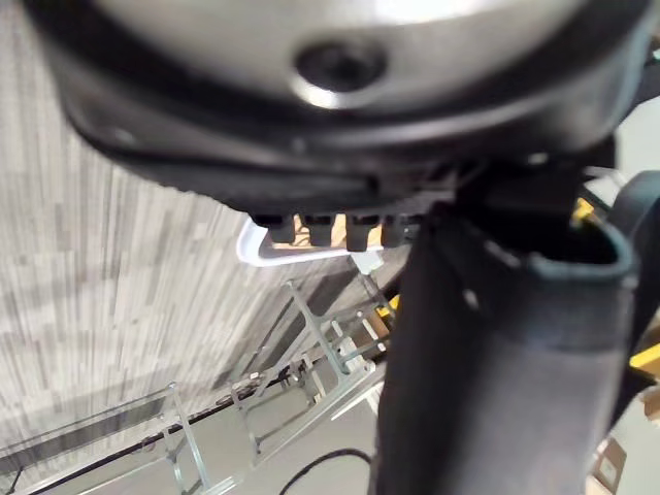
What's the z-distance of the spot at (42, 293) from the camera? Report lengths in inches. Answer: Around 43 inches
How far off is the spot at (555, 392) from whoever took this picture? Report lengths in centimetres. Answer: Around 5 centimetres
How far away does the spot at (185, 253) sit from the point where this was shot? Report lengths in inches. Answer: Around 54 inches
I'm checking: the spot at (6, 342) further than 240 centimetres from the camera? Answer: No
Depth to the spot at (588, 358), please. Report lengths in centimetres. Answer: Around 5 centimetres
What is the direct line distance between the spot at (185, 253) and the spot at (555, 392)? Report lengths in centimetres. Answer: Around 151 centimetres
